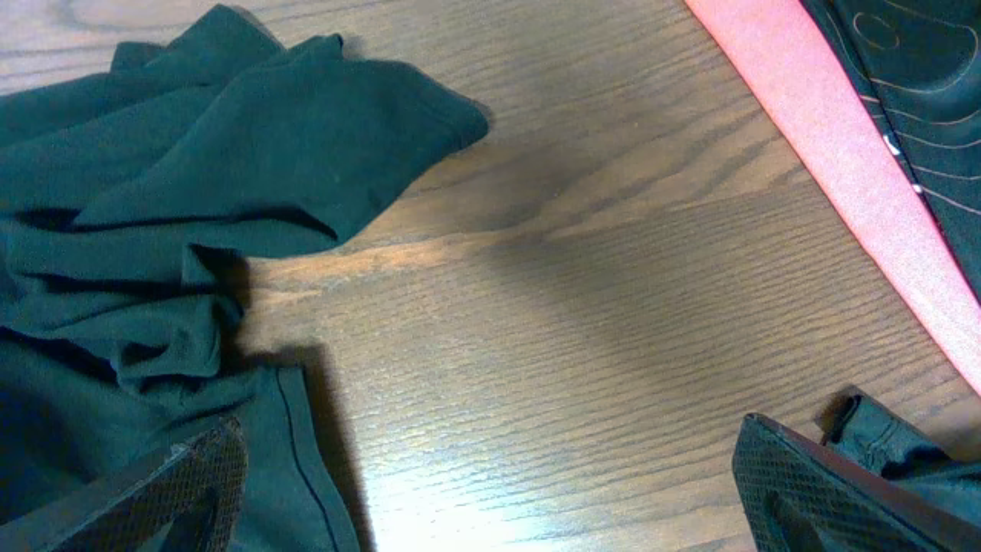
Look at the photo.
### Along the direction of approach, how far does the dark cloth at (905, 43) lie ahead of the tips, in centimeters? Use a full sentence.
Projected onto the approach axis, the distance from the fingertips to the dark cloth at (905, 43) comes to 26.0 centimeters.

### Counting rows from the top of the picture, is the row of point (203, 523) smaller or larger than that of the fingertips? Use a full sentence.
The row number is larger for point (203, 523).

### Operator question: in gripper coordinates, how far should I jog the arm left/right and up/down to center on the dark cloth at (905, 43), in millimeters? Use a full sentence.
It's 252 millimeters to the right and 74 millimeters up in the gripper's frame.

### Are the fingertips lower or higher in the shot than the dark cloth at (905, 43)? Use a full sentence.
In the shot, the fingertips appear lower than the dark cloth at (905, 43).

